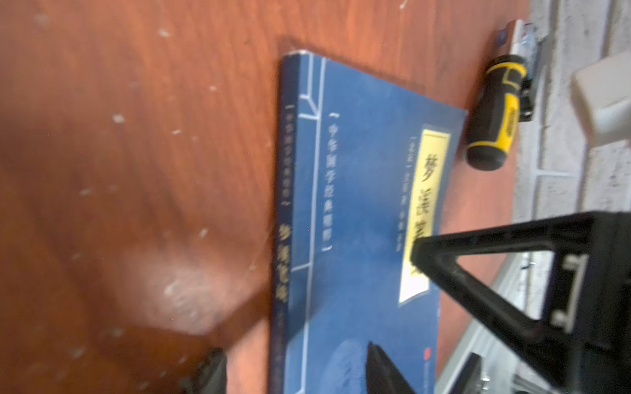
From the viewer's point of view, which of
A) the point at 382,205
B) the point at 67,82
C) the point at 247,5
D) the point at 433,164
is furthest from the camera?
the point at 433,164

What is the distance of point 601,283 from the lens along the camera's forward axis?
0.108 m

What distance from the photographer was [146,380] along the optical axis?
3.02 inches

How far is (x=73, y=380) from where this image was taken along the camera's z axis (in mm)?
64

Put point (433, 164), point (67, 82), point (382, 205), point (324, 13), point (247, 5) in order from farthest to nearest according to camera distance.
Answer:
1. point (433, 164)
2. point (382, 205)
3. point (324, 13)
4. point (247, 5)
5. point (67, 82)

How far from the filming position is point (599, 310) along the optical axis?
10.6 centimetres

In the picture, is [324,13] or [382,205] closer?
[324,13]

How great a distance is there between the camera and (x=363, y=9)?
121 millimetres

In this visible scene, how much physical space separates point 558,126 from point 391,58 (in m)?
0.384

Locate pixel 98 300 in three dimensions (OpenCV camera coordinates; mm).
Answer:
(-52, 23, 66)

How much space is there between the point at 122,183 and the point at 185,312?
3.9 centimetres

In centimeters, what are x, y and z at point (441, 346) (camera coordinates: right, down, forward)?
(10.8, 12.1, 25.5)

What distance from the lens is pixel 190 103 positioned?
75 millimetres

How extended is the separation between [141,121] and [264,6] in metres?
0.051

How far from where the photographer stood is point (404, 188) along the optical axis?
0.493ft

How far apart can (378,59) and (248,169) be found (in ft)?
0.276

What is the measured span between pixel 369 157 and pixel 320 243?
1.63 inches

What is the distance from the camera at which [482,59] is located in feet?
0.754

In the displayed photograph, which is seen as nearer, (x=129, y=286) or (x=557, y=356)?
(x=129, y=286)

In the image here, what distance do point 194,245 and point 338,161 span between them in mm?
58

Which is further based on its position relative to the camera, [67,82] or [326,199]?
[326,199]

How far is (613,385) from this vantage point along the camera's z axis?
0.101 meters

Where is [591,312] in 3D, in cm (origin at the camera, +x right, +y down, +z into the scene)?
(9.7, 3.8, 10.7)
